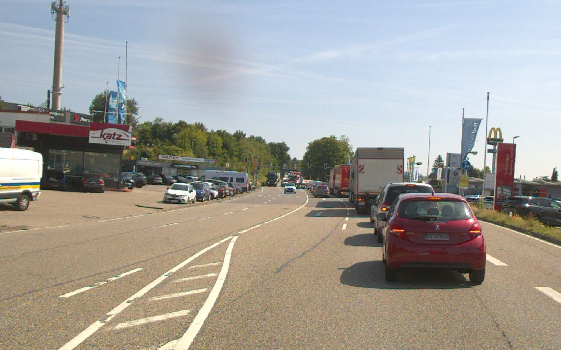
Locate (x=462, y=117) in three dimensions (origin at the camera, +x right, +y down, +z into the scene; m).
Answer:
(14.48, -4.39, 48.83)

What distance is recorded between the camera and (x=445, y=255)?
9898mm

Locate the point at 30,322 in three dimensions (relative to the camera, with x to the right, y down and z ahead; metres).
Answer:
(-2.83, 1.59, 7.21)

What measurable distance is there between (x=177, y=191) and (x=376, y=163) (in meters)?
17.6

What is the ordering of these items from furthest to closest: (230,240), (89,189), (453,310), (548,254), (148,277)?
(89,189)
(230,240)
(548,254)
(148,277)
(453,310)

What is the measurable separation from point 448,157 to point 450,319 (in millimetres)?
49381

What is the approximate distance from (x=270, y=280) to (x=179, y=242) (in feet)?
23.5

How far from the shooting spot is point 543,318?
292 inches

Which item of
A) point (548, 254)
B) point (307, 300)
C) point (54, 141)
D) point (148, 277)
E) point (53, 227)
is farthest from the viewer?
point (54, 141)

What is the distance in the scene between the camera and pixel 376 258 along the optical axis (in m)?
13.8

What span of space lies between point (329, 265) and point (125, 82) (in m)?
44.5

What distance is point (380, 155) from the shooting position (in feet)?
112

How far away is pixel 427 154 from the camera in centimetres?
6440

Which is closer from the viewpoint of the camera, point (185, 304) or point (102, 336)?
point (102, 336)

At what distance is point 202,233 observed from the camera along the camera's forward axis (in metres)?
20.6

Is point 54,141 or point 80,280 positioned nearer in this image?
point 80,280

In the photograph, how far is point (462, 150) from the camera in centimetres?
4890

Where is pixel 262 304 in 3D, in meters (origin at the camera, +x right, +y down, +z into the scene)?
(-0.24, 1.68, 8.47)

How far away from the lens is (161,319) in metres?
7.35

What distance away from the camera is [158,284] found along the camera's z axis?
10011mm

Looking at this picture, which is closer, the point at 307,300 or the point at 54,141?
the point at 307,300

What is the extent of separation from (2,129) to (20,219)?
95.0 ft

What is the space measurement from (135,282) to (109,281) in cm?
42
